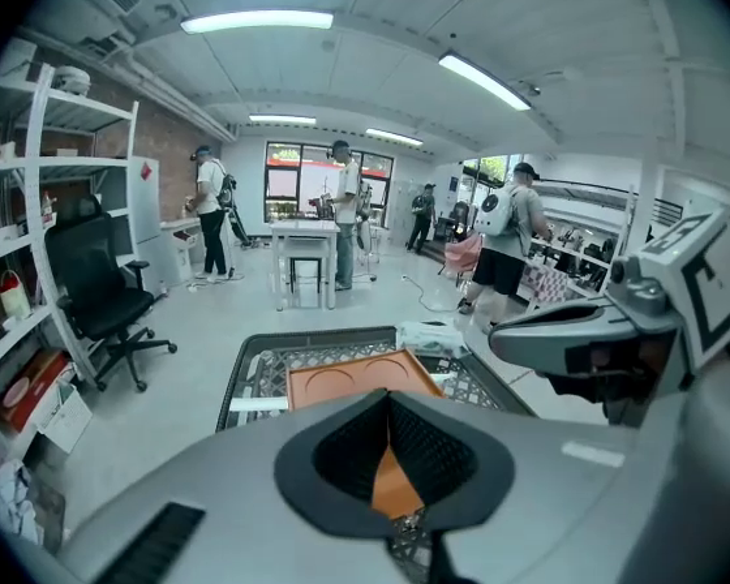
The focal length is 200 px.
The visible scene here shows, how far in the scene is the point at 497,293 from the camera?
165.3 centimetres

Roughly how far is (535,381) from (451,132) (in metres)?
4.452

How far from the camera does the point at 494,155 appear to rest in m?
3.204

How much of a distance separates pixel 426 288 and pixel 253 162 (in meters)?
5.088

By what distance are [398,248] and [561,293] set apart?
3905mm

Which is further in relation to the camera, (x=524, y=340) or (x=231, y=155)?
(x=231, y=155)

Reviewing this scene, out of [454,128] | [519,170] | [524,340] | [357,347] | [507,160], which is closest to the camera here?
[524,340]

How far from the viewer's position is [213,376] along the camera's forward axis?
105.3 centimetres

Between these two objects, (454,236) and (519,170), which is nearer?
(519,170)

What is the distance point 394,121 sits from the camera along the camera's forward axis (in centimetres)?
287.1

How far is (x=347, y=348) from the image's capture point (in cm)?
51.2

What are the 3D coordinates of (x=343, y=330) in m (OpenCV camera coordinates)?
(-0.062, 0.111, 0.559)

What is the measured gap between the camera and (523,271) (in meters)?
1.574

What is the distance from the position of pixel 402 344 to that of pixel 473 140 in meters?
4.827

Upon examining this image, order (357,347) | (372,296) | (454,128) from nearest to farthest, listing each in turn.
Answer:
(357,347)
(372,296)
(454,128)

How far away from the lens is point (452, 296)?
255.1 centimetres

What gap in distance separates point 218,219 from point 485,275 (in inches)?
121.49

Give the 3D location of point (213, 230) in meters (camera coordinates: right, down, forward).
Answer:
(-1.885, -0.756, 2.072)

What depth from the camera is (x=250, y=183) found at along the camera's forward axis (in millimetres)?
4311

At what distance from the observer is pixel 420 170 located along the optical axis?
4.826 m

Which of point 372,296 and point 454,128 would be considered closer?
point 372,296

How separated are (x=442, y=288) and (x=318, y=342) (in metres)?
2.605

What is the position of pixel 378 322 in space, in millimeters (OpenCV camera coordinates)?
(127, 289, 1824)
